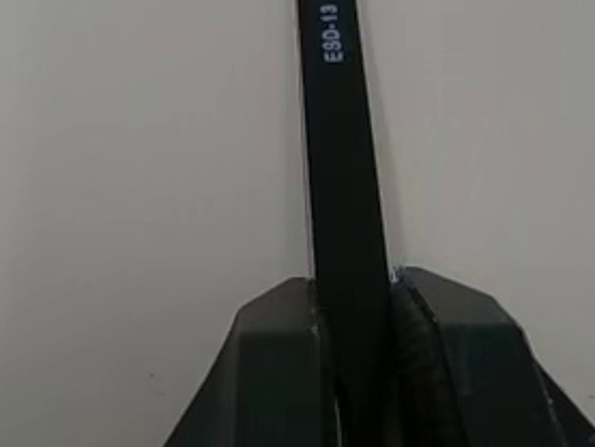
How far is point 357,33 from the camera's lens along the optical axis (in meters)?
0.121

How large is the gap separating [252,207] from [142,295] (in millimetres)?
18

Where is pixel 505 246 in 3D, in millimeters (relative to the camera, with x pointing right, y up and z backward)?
(28, -3, -113)

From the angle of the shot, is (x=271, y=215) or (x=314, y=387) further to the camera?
(x=271, y=215)

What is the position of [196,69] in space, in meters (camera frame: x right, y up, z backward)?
(-0.015, 0.022, -0.123)

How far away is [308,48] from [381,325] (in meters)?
0.043

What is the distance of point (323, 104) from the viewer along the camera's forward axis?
4.49 inches

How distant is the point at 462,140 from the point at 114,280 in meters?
0.052

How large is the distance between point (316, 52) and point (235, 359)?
60 mm

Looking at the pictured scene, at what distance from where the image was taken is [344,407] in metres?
0.092

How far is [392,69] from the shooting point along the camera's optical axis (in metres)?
0.125

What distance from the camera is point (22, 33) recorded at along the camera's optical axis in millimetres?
125

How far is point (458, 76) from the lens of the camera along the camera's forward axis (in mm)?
126

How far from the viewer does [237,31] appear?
12.6 centimetres

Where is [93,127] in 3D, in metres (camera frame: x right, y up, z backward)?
(-0.028, 0.013, -0.118)

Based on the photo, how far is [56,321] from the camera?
10.5cm

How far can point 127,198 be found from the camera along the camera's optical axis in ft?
0.370

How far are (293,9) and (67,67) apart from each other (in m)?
0.035
